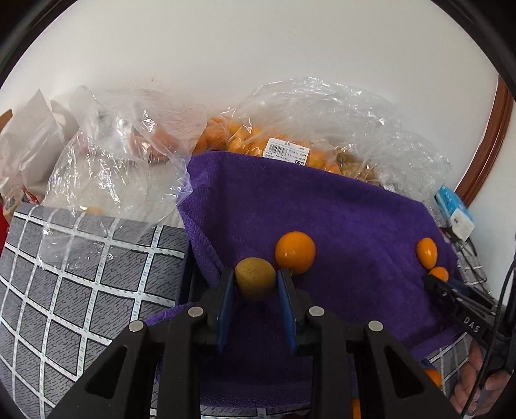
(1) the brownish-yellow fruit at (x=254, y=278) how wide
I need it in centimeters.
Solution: 2.4cm wide.
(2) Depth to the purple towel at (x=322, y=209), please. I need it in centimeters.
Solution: The camera is 21.2cm from the purple towel at (x=322, y=209).
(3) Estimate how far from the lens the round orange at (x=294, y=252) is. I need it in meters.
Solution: Somewhere near 0.137m.
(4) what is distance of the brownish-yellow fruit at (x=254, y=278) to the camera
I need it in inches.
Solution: 4.4in.
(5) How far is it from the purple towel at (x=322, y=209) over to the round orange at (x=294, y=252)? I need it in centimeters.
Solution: They're about 9.6cm apart.
